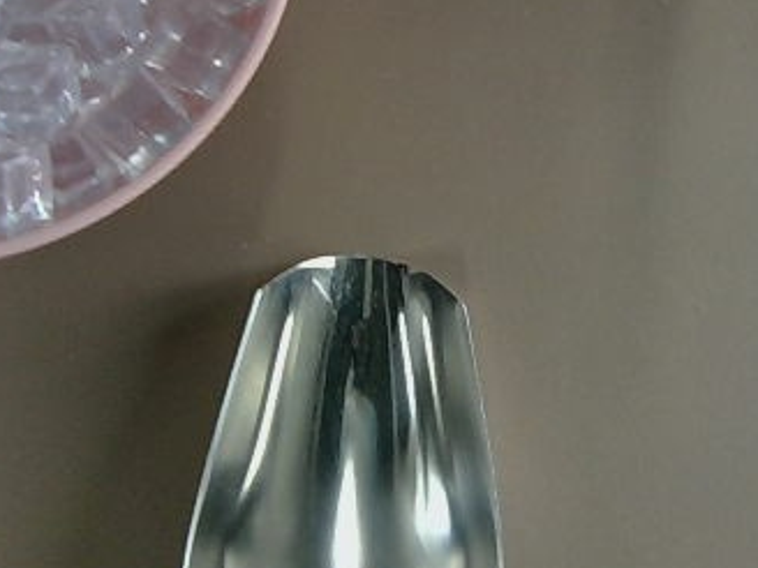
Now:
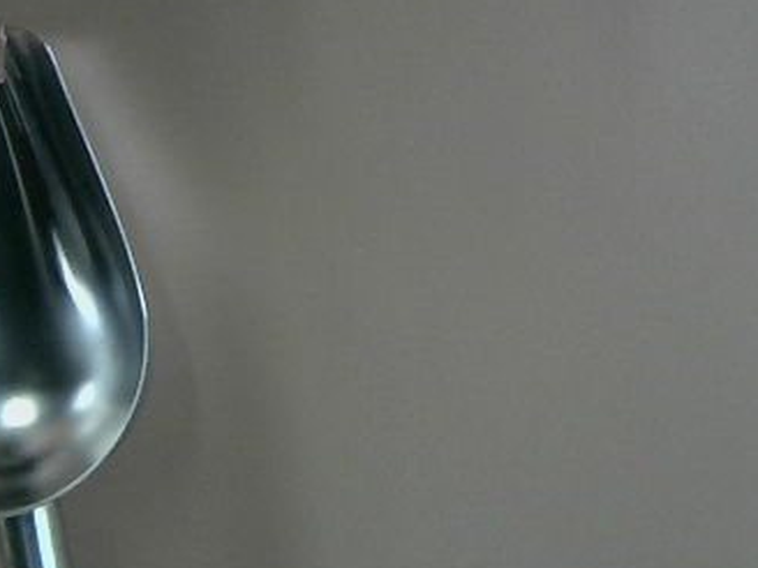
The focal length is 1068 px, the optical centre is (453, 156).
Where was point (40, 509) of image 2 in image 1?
out of view
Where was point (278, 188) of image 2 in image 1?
[597, 465]
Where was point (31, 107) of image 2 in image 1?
[433, 347]
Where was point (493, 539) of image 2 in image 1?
out of view
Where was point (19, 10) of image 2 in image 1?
[415, 250]
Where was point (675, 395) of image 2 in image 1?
out of view
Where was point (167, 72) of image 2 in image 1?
[530, 336]
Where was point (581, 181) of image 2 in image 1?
out of view
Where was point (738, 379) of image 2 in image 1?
out of view
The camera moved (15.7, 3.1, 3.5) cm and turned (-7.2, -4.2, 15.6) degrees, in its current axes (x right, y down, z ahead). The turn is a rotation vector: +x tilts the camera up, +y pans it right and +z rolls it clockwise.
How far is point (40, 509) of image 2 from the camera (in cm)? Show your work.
Match in image 1: out of view, so can't triangulate
Depth by eye ~ 31.2 cm
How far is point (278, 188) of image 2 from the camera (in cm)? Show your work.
Match in image 1: (597, 465)
Lens distortion: small
With the camera's turn undone = (597, 465) rotated by (7.2, 4.2, -15.6) degrees = (732, 269)
Disparity in x = 732 - 278 = 454 px
Pixels from centre = 732 - 453 = 279 px
Depth = (focal length * move right - pixels from centre * move ahead) / disparity = (1068 * 15.7 - 279 * 3.5) / 454 = (16767.6 - 976.5) / 454 = 15791.1 / 454 = 34.8 cm
